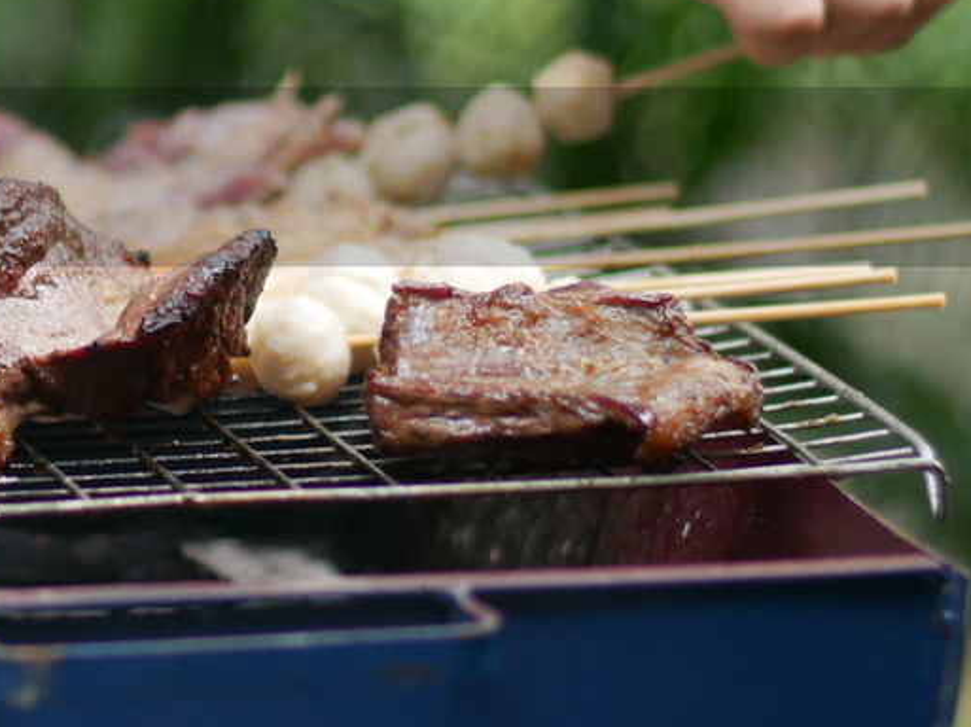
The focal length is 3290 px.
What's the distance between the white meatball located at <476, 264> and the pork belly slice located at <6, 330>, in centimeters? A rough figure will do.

14

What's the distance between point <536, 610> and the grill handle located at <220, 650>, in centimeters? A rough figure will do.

8

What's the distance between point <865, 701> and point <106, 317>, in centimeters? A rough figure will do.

21

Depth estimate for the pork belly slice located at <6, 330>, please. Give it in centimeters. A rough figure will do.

83

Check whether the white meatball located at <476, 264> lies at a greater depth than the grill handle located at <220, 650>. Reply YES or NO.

YES

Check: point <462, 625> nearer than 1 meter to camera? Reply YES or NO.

YES

